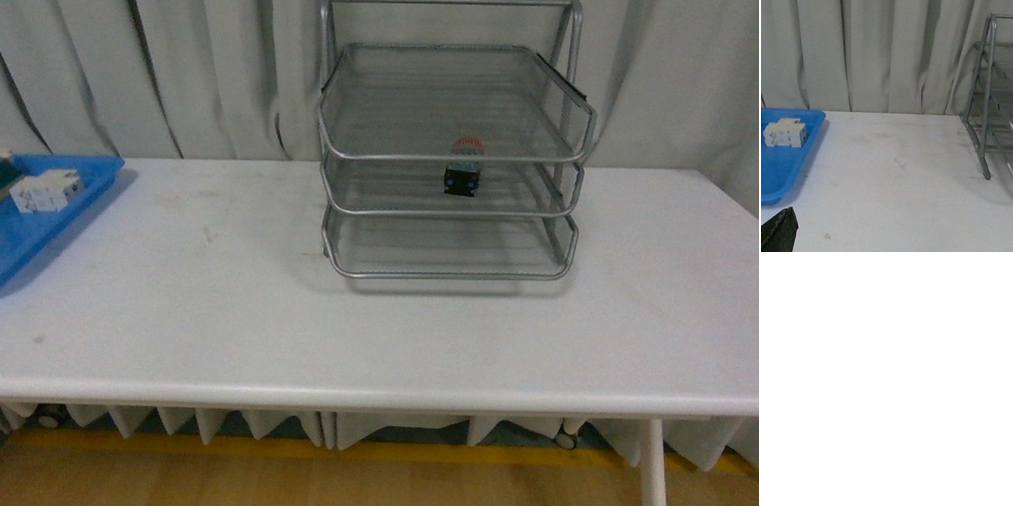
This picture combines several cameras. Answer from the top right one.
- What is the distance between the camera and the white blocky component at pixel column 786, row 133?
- 0.628 m
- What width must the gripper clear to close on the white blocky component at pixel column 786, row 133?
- 0.083 m
